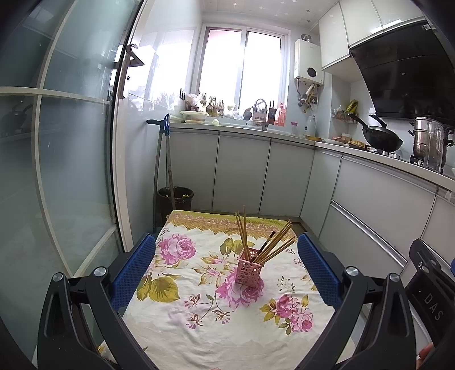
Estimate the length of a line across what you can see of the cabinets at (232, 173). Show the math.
Physical size ≈ 39.8 cm
Endpoints: (215, 172), (265, 177)
Size in pixels = sqrt((265 - 215)^2 + (177 - 172)^2) = 50 px
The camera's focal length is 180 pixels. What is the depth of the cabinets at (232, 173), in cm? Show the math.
Depth = focal length * physical size / size in pixels = 180 * 39.8 / 50 = 143.3 cm
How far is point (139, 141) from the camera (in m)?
0.806
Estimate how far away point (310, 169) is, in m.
1.375
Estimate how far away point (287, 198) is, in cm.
145.4
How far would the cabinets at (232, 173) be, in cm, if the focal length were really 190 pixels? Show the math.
Depth = focal length * physical size / size in pixels = 190 * 39.8 / 50 = 151.2 cm
